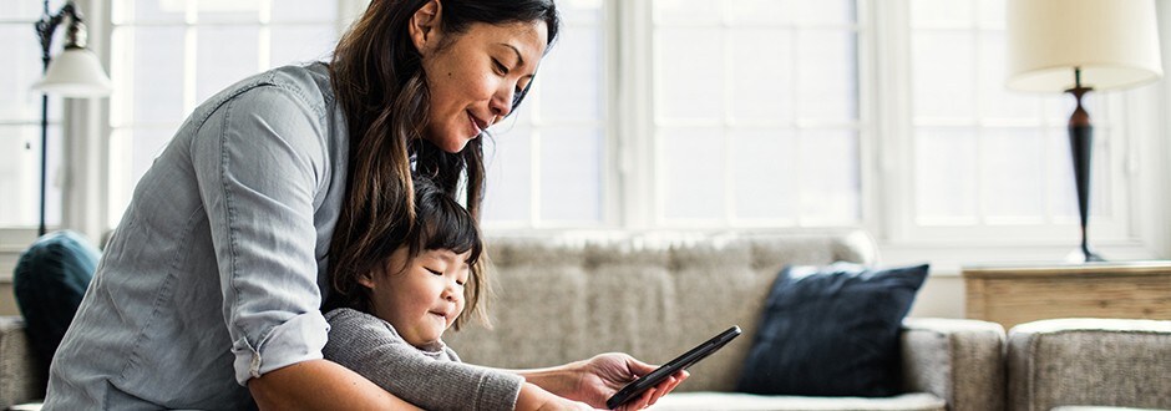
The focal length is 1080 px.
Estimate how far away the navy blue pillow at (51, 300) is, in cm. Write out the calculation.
Opposite edges: (86, 237), (29, 351)
True size ≈ 29.9 cm
Size in the image = √((86 − 29)² + (351 − 237)²) = 127 px
Distance = focal length × true size / size in the image = 1080 × 29.9 / 127 = 254.3 cm
